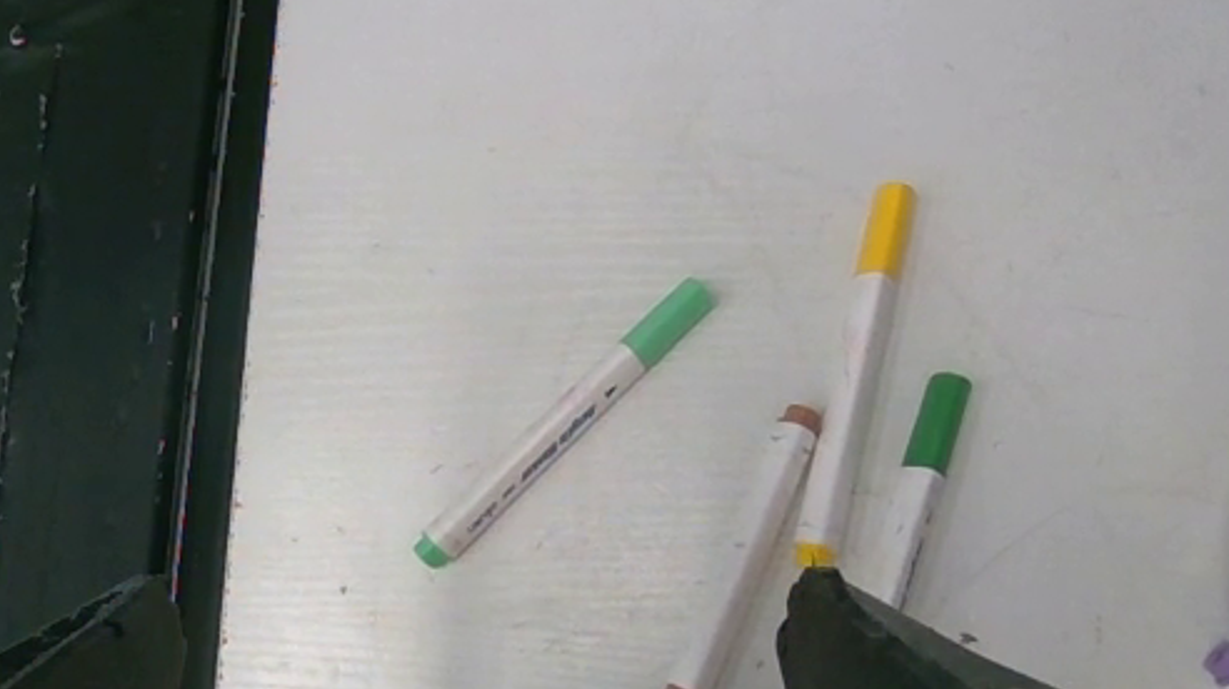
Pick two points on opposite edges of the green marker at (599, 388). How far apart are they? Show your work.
Physical size ≈ 12.4 cm
Endpoints: (424, 561), (704, 287)
Size in the image = √((704 − 424)² + (561 − 287)²) = 392 px
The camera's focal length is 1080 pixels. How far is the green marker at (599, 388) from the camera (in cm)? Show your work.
Distance = focal length × physical size ÷ size in the image = 1080 × 12.4 ÷ 392 = 34.2 cm
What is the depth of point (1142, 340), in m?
0.322
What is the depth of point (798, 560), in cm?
32.1
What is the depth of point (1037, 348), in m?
0.327
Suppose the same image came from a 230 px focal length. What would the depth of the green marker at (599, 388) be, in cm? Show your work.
Distance = focal length × physical size ÷ size in the image = 230 × 12.4 ÷ 392 = 7.3 cm
